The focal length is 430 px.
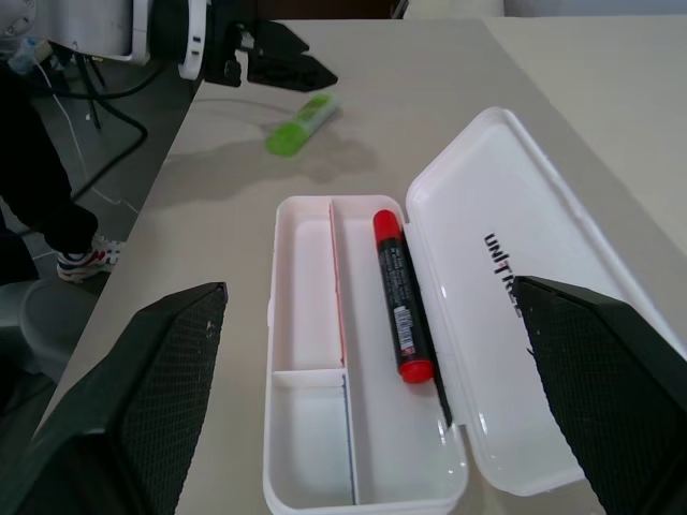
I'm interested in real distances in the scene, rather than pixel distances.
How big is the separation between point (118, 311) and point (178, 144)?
0.187 metres

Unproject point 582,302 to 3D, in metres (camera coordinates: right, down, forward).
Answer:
(0.045, 0.009, 0.078)

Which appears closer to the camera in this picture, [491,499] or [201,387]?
[201,387]

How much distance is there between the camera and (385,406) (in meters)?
0.208

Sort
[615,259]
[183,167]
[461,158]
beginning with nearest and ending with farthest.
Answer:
[615,259]
[461,158]
[183,167]

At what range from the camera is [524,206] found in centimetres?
20.8

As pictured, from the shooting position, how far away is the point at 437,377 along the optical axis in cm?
21.0

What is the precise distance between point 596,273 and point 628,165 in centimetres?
25.5

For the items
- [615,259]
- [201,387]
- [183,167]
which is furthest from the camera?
[183,167]

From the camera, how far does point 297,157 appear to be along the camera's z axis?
0.365 metres

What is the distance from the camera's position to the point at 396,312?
0.228m

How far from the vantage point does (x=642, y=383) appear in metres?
0.062

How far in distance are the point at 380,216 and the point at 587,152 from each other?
0.219 meters

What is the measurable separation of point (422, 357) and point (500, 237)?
0.238 ft

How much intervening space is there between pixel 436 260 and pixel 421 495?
0.125 meters

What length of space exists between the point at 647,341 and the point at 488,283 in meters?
0.148

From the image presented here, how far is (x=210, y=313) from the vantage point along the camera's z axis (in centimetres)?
9.1

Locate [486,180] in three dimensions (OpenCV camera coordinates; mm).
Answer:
(83, -42, 238)

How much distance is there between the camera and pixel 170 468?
0.068m

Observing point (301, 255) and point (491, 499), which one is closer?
point (491, 499)

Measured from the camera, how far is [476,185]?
24.4cm

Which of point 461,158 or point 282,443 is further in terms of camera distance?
point 461,158

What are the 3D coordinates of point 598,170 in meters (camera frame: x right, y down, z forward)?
(0.219, -0.072, 0.353)
